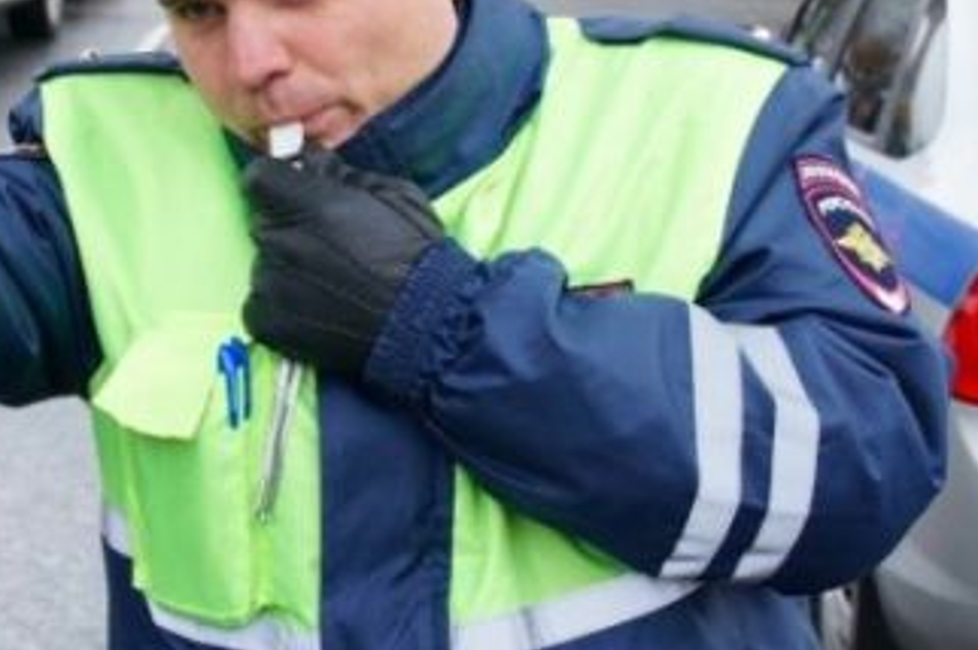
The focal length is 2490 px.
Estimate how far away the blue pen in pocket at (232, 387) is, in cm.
183.9
